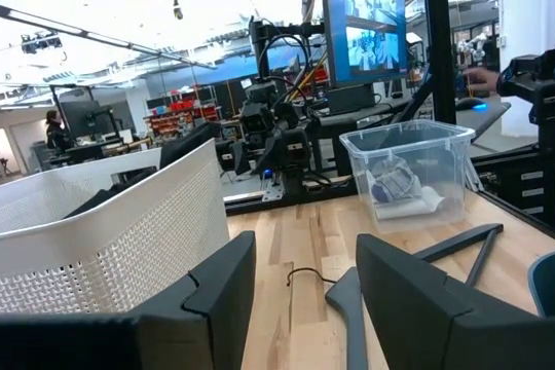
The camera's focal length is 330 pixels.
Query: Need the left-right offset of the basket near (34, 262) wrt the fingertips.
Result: Estimate: 14.0 cm to the left.
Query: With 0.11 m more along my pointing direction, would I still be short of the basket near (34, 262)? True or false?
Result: False.
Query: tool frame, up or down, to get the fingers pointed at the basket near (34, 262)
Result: Move down.
